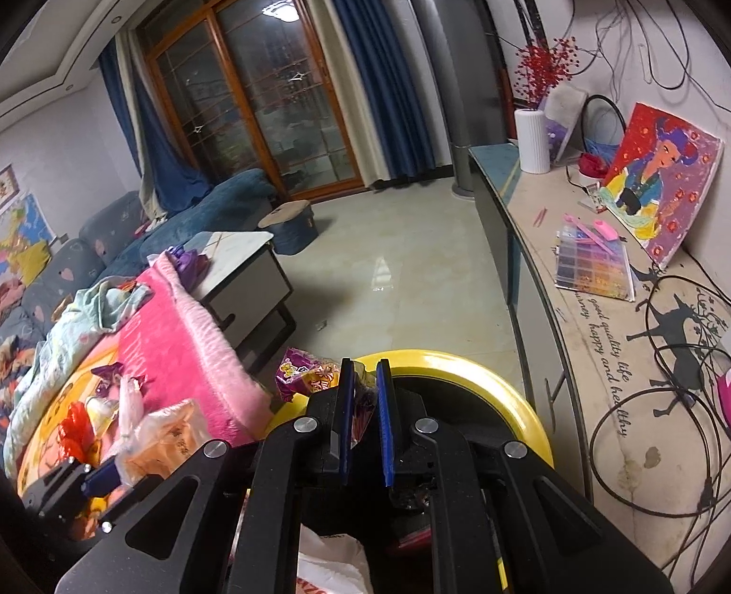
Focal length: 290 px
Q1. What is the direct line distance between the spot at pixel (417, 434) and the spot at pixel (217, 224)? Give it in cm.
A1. 192.7

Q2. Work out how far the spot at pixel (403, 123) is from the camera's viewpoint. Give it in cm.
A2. 163.9

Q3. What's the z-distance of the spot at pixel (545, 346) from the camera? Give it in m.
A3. 0.438

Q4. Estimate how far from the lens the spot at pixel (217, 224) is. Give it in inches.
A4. 65.4

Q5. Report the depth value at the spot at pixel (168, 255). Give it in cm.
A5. 76.4

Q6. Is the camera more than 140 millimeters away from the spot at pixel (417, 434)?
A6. no

